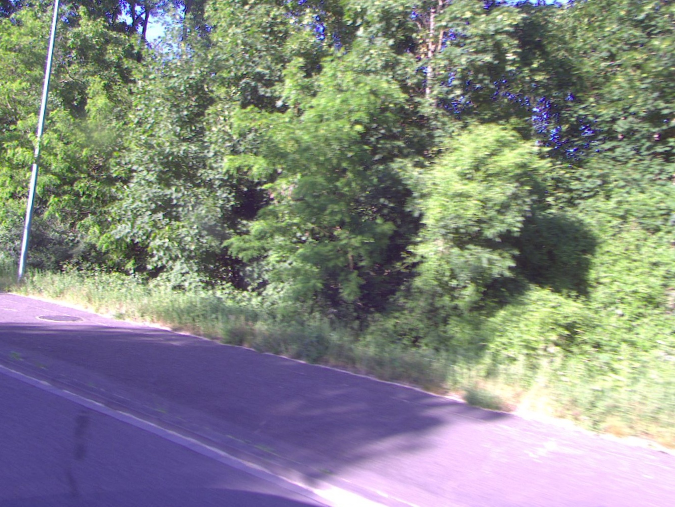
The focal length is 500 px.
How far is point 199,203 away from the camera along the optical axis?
11.8m

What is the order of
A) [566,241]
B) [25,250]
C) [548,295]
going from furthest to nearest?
1. [25,250]
2. [566,241]
3. [548,295]

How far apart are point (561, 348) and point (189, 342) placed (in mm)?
6148

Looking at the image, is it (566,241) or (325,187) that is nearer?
(325,187)

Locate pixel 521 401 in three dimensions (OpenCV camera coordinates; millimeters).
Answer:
(2371, 1851, 6459)

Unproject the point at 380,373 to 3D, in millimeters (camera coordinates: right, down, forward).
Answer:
(619, 1693, 7241)

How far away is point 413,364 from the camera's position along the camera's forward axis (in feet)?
23.6

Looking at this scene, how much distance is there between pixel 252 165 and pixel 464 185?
4395mm

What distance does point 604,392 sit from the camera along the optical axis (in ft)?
21.7

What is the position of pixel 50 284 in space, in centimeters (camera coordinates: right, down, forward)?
(-702, 74, 1180)

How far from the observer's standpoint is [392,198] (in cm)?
950

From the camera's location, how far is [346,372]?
744cm

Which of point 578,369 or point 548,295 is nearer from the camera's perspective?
point 578,369

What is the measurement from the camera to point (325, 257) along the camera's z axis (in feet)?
28.8

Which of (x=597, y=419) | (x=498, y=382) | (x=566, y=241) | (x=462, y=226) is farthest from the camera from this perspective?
(x=566, y=241)

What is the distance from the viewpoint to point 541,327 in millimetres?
7561

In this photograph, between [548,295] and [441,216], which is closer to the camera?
[441,216]

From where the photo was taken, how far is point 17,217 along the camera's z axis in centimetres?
1422

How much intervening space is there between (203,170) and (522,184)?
23.3 feet

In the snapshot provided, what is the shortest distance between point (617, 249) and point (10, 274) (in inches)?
574

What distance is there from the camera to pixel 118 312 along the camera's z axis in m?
9.93

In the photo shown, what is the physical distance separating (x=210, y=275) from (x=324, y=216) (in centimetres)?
551

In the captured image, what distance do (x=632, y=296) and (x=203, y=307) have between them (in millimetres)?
7995
